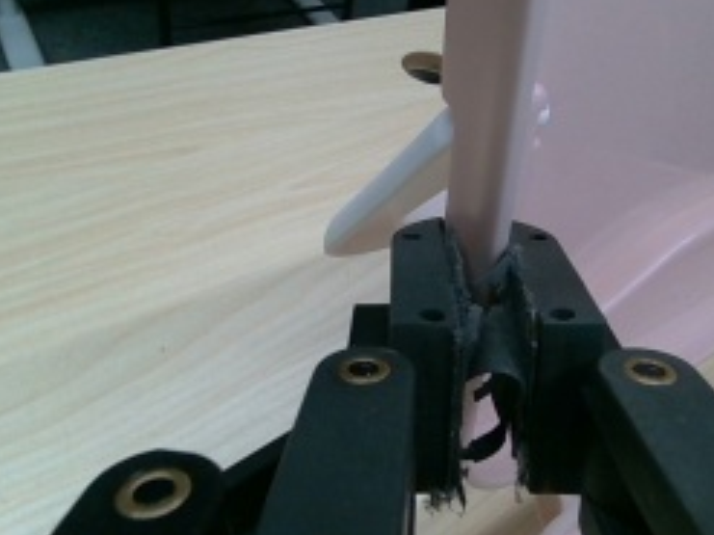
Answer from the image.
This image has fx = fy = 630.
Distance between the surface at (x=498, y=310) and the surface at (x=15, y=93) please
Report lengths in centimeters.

around 41.0cm

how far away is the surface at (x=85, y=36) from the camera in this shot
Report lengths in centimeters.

around 157.1cm

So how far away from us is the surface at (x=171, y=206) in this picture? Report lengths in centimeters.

around 36.3cm

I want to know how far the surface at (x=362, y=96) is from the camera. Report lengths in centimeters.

around 46.1cm

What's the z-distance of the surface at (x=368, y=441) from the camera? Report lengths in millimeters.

around 61mm

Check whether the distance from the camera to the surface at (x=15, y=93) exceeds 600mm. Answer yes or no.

no

